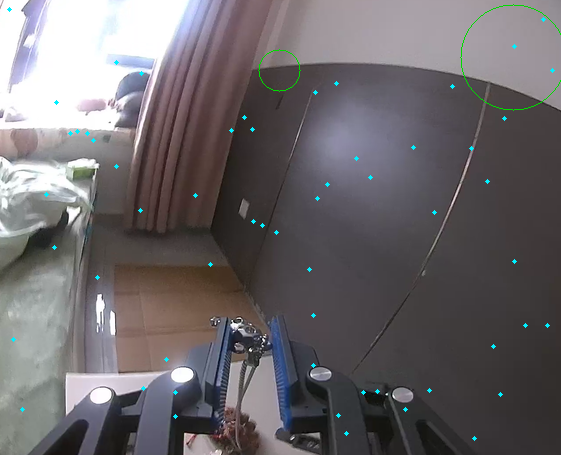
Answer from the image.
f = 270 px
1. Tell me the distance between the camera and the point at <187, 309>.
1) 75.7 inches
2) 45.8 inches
2
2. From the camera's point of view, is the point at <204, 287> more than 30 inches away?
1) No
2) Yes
2
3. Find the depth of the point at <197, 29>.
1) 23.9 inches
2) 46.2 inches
2
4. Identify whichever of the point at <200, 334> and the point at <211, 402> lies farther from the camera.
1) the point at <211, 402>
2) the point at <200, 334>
2
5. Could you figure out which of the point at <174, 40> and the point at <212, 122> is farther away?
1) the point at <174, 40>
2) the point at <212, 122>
2
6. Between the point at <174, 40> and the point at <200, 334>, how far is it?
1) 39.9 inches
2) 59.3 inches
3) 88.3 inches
2
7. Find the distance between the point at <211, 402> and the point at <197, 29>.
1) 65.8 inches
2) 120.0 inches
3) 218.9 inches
1
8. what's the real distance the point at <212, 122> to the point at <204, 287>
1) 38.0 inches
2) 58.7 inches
1
